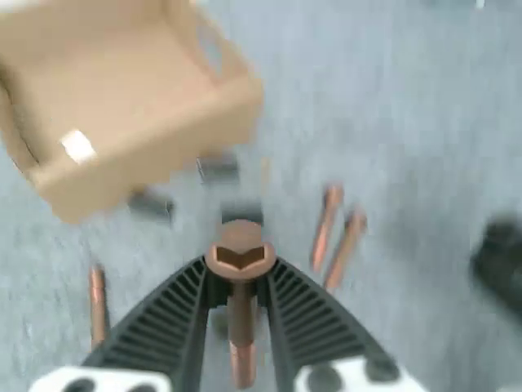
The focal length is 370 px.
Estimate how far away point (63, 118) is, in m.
0.355
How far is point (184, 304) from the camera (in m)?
0.099
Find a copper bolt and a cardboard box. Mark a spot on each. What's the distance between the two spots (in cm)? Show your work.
Copper bolt: at (334, 193), depth ≈ 33.3 cm
Cardboard box: at (120, 90), depth ≈ 38.0 cm
Difference across the image ≈ 23.7 cm
Depth difference = 38.0 - 33.3 = 4.7 cm
Straight-line distance = √(difference across the image² + depth difference²) = √(23.7² + 4.7²) = 24.2 cm
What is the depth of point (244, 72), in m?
0.328
